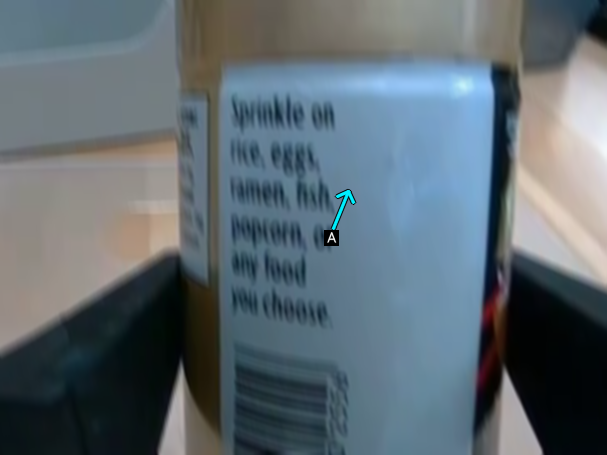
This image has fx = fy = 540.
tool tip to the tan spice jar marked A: 0.043m.
